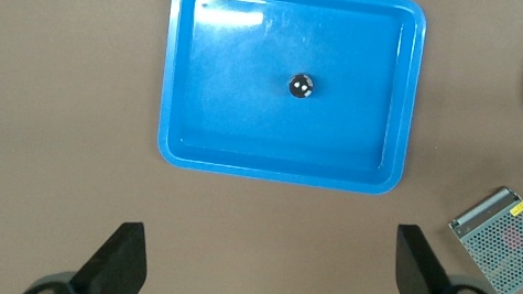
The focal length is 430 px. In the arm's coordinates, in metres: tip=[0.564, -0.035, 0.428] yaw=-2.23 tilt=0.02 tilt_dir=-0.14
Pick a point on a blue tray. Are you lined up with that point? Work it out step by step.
Blue tray: at (236, 117)
Where the gripper would land: (294, 109)
Gap right in the picture ≈ -0.082 m
Gap up in the picture ≈ -0.009 m
Picture right, in the arm's axes = (cos(yaw), sin(yaw)) = (cos(-2.23), sin(-2.23)) = (-0.612, -0.790)
Picture up, in the arm's axes = (-sin(yaw), cos(yaw)) = (0.790, -0.612)
Move = gap right * picture right + gap up * picture up = -0.082 * (-0.612, -0.790) + (-0.009) * (0.790, -0.612) = (0.043, 0.070) m
New position = tip + move = (0.564, -0.035) + (0.043, 0.070) = (0.607, 0.035) m
Distance to move = sqrt(0.043^2 + 0.070^2) = 0.082 m
Lined up (within 0.02 m)? 0.082 >= 0.02, so no
